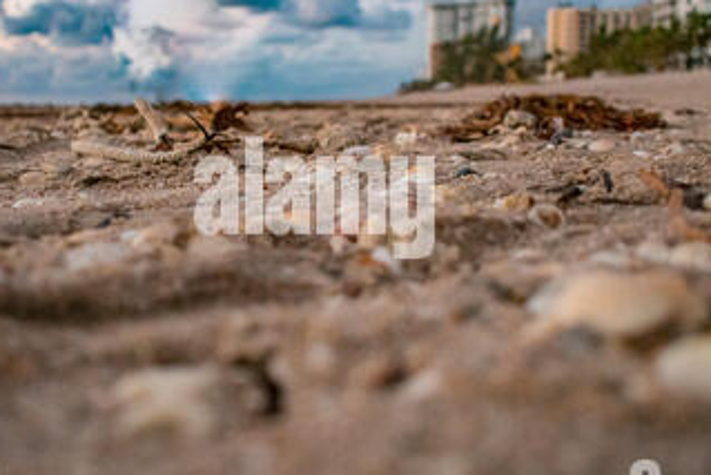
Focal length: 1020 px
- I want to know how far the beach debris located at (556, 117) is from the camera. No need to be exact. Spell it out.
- one hundred forty-one centimetres
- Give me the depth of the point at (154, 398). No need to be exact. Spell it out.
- fifty-three centimetres
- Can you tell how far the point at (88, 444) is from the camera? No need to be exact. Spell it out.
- fifty-two centimetres
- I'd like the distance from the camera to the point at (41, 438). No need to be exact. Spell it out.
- fifty-two centimetres
